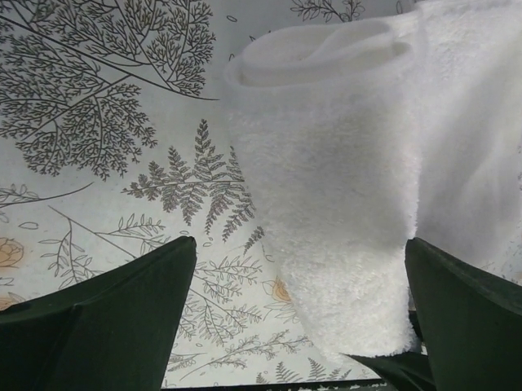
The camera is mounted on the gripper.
Operator: Please estimate how far the towel at column 322, row 97 lies ahead of the gripper tips along its pointing axis.
A. 2.1 centimeters B. 1.2 centimeters C. 3.9 centimeters D. 7.2 centimeters
Robot: C. 3.9 centimeters
Operator: Which side of the fingers is the towel at column 322, row 97 on, and how far over? (Unit: centimetres)
Robot: right 0.9 centimeters
